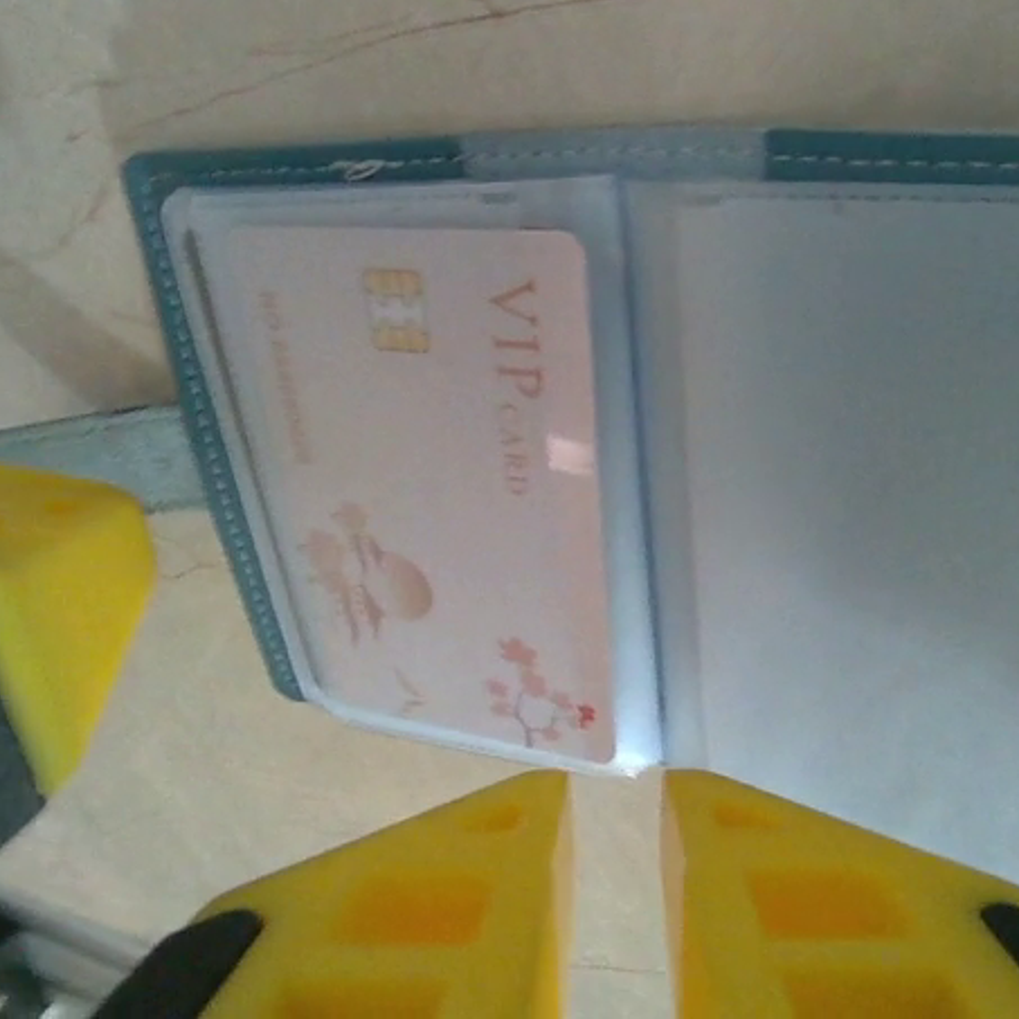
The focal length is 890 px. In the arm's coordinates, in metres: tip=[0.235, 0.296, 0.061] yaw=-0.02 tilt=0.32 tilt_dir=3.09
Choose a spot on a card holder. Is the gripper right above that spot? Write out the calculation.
Card holder: at (939, 491)
Spot straight below the gripper: (704, 604)
Gap right in the picture: about 0.030 m
Gap up in the picture: about 0.021 m
Picture right, in the arm's axes = (cos(yaw), sin(yaw)) = (cos(-0.02), sin(-0.02)) = (1.000, -0.020)
Picture up, in the arm's axes = (-sin(yaw), cos(yaw)) = (0.020, 1.000)
Move = gap right * picture right + gap up * picture up = 0.030 * (1.000, -0.020) + 0.021 * (0.020, 1.000) = (0.030, 0.020) m
Goal = tip + move = (0.235, 0.296) + (0.030, 0.020) = (0.265, 0.316) m
Distance to move = sqrt(0.030^2 + 0.020^2) = 0.036 m
Lined up (within 0.02 m)? 0.036 >= 0.02, so no
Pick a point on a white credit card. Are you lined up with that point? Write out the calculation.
White credit card: at (410, 365)
Spot straight below the gripper: (704, 604)
Gap right in the picture: about -0.041 m
Gap up in the picture: about 0.034 m
Picture right, in the arm's axes = (cos(yaw), sin(yaw)) = (cos(-0.02), sin(-0.02)) = (1.000, -0.020)
Picture up, in the arm's axes = (-sin(yaw), cos(yaw)) = (0.020, 1.000)
Move = gap right * picture right + gap up * picture up = -0.041 * (1.000, -0.020) + 0.034 * (0.020, 1.000) = (-0.040, 0.035) m
Goal = tip + move = (0.235, 0.296) + (-0.040, 0.035) = (0.195, 0.331) m
Distance to move = sqrt((-0.040)^2 + 0.035^2) = 0.053 m
Lined up (within 0.02 m)? 0.053 >= 0.02, so no
